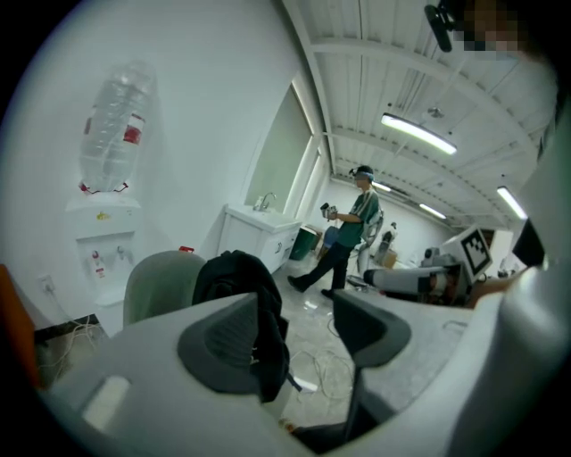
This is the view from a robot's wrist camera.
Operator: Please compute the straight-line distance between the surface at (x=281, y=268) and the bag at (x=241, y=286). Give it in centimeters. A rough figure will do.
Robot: approximately 169 centimetres
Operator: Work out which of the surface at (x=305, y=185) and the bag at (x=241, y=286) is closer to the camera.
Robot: the bag at (x=241, y=286)
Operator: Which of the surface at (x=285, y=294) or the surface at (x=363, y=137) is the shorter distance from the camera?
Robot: the surface at (x=285, y=294)
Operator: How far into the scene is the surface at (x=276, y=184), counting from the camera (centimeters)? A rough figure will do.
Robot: approximately 206 centimetres
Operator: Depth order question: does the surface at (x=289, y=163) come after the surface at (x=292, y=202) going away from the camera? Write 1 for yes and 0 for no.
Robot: 0
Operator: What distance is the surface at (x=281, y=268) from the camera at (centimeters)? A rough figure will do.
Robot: approximately 199 centimetres
